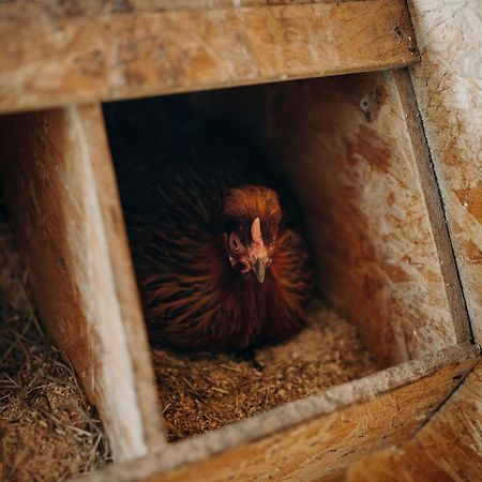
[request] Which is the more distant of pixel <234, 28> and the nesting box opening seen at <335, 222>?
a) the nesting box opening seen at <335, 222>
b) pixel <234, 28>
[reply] a
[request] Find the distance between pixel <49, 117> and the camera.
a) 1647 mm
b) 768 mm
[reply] b
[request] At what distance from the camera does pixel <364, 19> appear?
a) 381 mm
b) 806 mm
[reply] b
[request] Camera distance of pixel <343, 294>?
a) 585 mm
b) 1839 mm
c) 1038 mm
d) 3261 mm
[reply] c
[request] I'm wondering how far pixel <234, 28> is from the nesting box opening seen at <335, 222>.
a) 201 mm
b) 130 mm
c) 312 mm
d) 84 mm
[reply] c
